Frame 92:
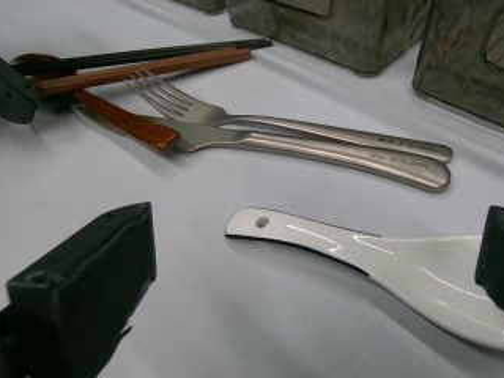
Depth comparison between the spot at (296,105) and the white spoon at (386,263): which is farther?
The spot at (296,105)
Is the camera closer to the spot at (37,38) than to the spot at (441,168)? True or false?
False
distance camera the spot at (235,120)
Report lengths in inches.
8.1 inches
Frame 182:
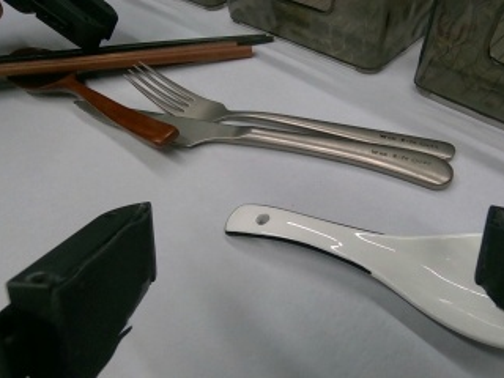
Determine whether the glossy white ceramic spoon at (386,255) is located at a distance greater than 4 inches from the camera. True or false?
True
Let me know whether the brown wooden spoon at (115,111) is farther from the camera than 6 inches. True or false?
True
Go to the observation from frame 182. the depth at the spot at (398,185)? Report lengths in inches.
6.3 inches
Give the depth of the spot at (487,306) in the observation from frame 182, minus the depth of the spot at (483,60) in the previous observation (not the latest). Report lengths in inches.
-1.8 inches
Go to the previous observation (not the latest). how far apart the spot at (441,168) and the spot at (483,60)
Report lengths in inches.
2.3 inches
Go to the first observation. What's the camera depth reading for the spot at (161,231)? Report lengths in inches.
6.6 inches
